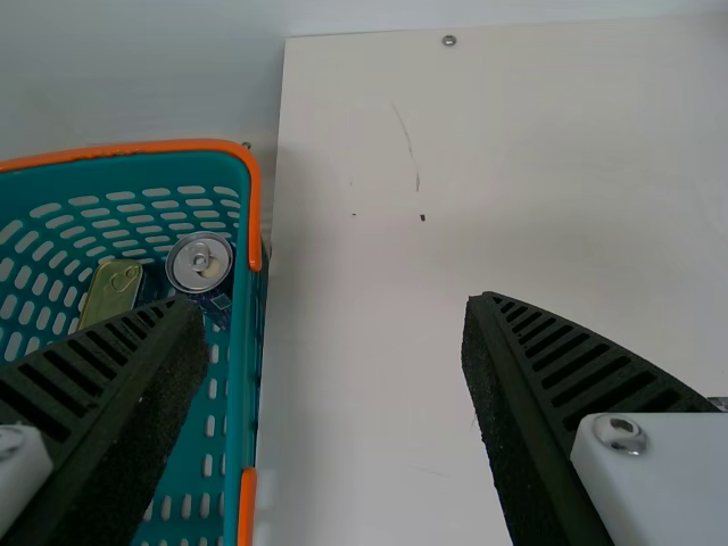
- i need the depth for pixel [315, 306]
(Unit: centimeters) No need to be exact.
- 35 centimetres from the camera.
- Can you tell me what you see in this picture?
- Between and beyond my dark gripper fingers I see a scuffed white surface, with a teal, orange-rimmed plastic basket on the left holding a silver-topped can and a gold-topped tin.
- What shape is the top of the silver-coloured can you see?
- The top of the can is round.
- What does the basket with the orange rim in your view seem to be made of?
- Plastic
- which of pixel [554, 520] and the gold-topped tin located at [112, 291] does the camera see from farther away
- The farther one is the gold-topped tin located at [112, 291].
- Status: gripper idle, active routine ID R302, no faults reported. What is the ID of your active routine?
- My active routine ID is R302.
